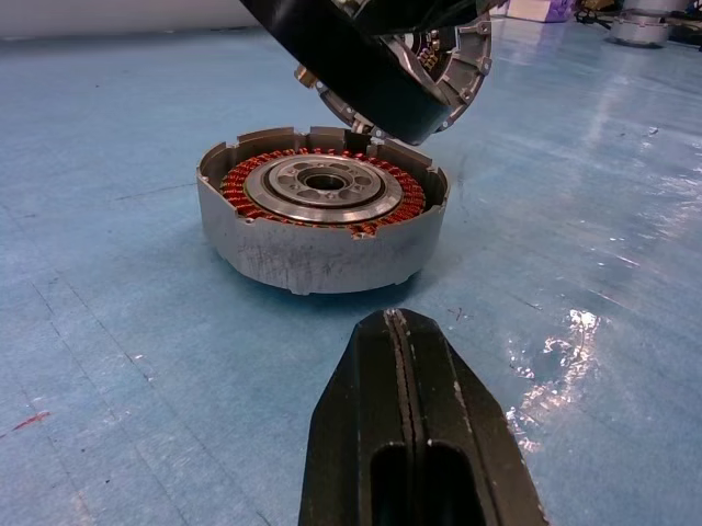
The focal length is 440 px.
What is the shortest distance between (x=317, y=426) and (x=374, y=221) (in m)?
0.091

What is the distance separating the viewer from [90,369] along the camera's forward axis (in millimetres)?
120

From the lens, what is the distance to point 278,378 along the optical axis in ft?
0.403

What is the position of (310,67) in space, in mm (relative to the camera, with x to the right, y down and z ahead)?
(-11, -53, 114)

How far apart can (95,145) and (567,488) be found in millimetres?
268

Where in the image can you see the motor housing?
[324, 225]

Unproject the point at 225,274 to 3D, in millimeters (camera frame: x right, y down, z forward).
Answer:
(-47, 3, 159)

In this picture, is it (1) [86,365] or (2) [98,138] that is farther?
(2) [98,138]

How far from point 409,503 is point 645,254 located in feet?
0.623

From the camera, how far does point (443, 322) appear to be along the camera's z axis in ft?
0.482

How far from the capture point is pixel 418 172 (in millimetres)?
183

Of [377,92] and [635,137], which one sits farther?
[635,137]

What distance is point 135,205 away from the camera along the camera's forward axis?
19.3cm

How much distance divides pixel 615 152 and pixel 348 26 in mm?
272

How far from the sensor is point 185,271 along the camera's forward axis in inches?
6.25

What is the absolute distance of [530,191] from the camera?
0.236 metres

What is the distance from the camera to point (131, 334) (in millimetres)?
132
